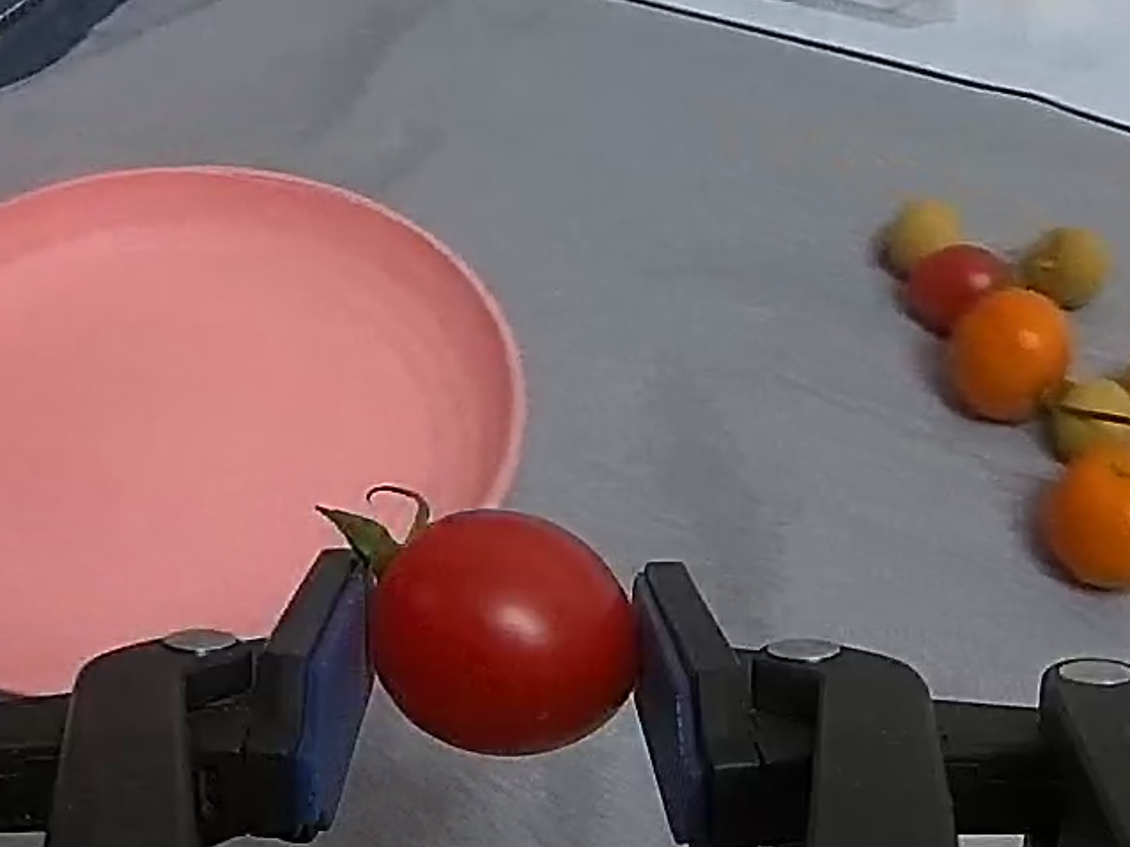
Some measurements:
Suppose the frame were flipped horizontally; would the orange fruit at pixel (1114, 518) then be leftward of the red tomato at pixel (503, 638)? yes
If the image were wrongly displayed as its mirror image, which way would one look from the red tomato at pixel (503, 638) to find the orange fruit at pixel (1114, 518), left or right? left
When painting this scene from back to front, would the orange fruit at pixel (1114, 518) be painted after the red tomato at pixel (503, 638)? no
If the pink plate at pixel (80, 431) were pushed a little toward the left edge of the frame, would it get farther from the centre? yes
To slide the pink plate at pixel (80, 431) away from the centre of the photo, which side of it should you push on, left or right? right
